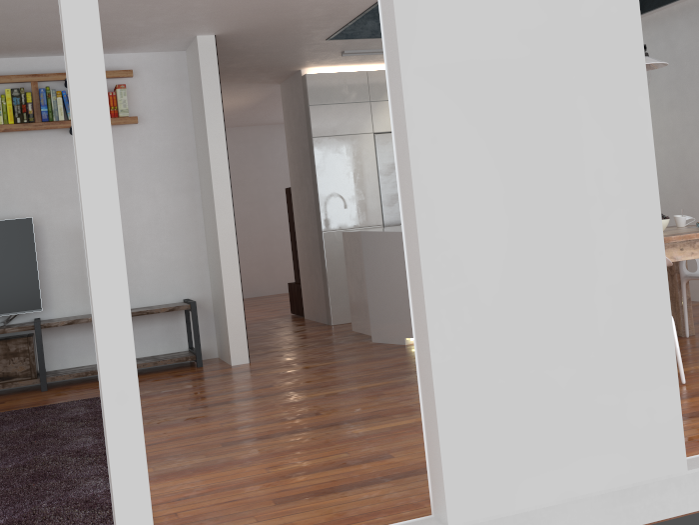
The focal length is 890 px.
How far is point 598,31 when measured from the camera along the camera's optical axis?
257 cm

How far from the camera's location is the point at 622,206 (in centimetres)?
260

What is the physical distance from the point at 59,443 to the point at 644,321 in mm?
3169

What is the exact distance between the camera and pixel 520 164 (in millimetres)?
2492

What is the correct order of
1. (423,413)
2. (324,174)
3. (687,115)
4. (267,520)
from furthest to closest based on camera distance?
1. (324,174)
2. (687,115)
3. (267,520)
4. (423,413)

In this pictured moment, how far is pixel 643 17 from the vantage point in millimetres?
7773

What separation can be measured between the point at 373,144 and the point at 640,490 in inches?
247

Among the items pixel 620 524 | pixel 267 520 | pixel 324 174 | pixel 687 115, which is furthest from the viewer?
pixel 324 174

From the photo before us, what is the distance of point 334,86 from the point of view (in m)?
8.56

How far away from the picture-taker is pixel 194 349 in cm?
703

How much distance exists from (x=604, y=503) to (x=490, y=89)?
129 cm

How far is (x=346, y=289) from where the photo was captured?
8.62 meters

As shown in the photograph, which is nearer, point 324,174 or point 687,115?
point 687,115

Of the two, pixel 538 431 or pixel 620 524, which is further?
pixel 620 524

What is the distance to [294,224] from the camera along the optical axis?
9.62m

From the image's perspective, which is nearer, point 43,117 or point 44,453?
point 44,453

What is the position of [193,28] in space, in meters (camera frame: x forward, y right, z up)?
(6.36, -1.14, 1.70)

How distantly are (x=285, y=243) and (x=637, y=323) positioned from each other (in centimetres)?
1071

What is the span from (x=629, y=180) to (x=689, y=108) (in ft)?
17.4

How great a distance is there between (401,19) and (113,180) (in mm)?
881

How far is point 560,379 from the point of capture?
2.54 metres

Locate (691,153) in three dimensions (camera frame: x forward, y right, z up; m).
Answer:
(7.44, 2.87, 0.92)

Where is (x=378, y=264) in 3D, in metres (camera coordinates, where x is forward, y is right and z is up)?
(7.01, 0.23, -0.01)
